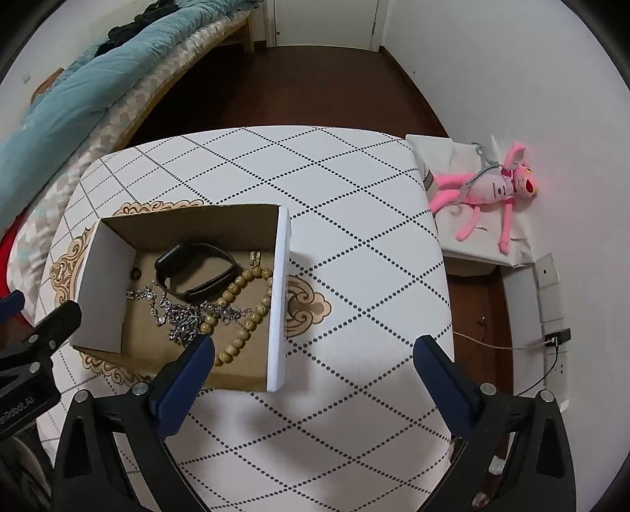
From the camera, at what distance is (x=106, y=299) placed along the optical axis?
16.3 cm

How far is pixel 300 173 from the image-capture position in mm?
256

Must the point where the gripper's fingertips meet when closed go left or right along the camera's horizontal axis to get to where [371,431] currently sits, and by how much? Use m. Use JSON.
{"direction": "right", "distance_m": 0.048}

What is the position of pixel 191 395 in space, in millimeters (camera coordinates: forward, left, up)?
(77, 48, -50)

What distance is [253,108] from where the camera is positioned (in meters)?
0.970

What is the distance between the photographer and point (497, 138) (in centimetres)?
53.3

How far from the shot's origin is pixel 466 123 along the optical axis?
0.680 metres

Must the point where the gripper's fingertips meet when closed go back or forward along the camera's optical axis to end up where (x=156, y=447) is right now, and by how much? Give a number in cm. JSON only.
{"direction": "back", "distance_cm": 8.9}

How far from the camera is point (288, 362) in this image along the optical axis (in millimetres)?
188

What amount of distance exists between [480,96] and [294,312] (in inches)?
37.97

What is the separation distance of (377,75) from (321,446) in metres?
1.775

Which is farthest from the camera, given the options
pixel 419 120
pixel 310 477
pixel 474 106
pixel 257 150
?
pixel 419 120

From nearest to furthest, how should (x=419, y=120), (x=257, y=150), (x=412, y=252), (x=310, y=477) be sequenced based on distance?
(x=310, y=477) → (x=412, y=252) → (x=257, y=150) → (x=419, y=120)

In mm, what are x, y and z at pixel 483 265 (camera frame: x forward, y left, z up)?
(564, -479, 6)

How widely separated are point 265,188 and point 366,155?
0.130 meters

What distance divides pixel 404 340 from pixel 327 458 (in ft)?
0.408

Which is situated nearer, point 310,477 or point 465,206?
point 310,477

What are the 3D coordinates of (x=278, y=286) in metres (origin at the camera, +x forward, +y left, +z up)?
(0.138, 0.020, -0.011)

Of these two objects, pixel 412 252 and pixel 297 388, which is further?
pixel 412 252

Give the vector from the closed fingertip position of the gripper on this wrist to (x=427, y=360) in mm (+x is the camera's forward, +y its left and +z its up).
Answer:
(-40, -47, -3)

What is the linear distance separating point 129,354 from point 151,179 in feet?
0.719

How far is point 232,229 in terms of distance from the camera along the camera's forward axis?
18.2cm

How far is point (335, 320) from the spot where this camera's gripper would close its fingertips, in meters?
0.075

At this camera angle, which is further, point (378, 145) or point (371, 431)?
point (378, 145)

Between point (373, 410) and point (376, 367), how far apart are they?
0.038m

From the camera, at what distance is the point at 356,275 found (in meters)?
0.217

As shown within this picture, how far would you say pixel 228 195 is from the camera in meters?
0.244
